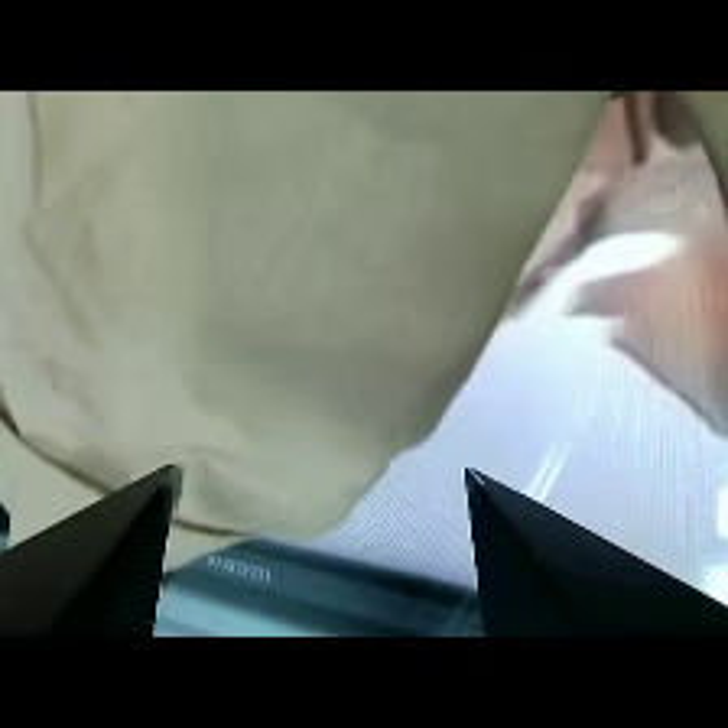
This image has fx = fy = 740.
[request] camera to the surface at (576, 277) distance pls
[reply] Roughly 6 in from the viewpoint.
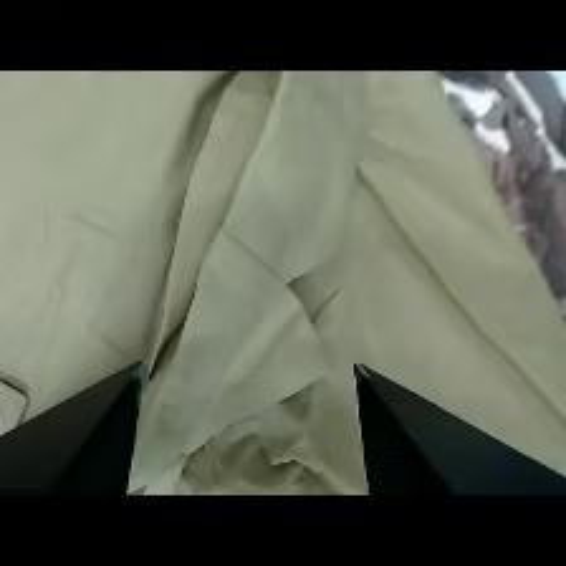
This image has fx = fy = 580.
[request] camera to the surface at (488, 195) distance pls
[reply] Roughly 9 in from the viewpoint.
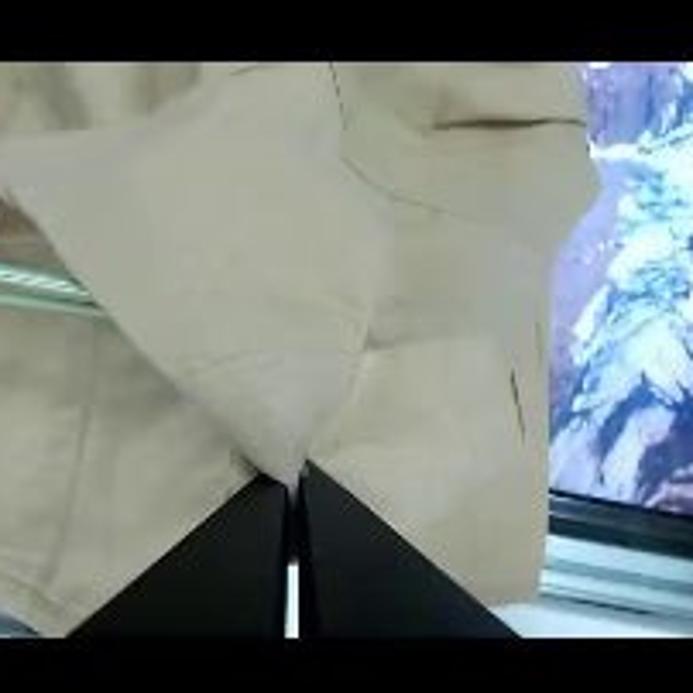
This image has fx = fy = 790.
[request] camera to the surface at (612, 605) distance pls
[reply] Roughly 19 in from the viewpoint.
